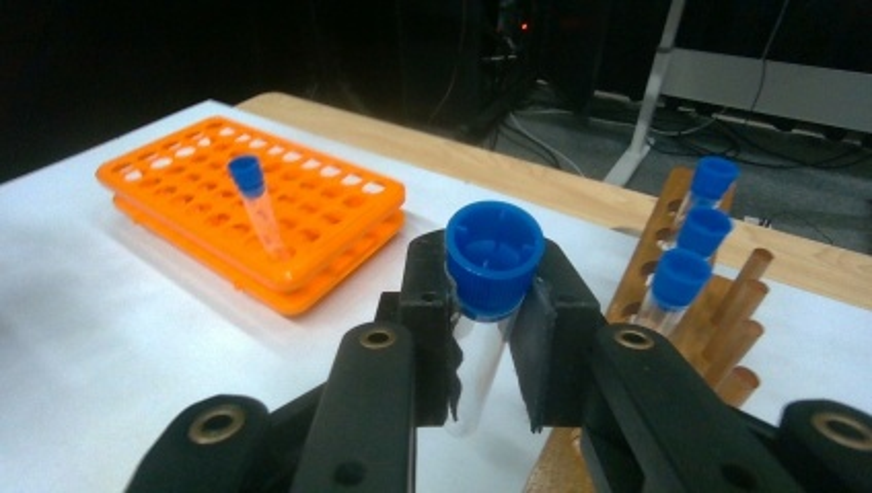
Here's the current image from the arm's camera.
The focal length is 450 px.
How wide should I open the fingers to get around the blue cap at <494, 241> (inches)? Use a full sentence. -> The estimated width of the blue cap at <494, 241> is 0.6 inches.
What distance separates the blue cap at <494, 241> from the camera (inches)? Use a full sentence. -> The range from the camera to the blue cap at <494, 241> is 3.4 inches.
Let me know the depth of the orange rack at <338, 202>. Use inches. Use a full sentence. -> The camera sees the orange rack at <338, 202> at a depth of 12.6 inches.
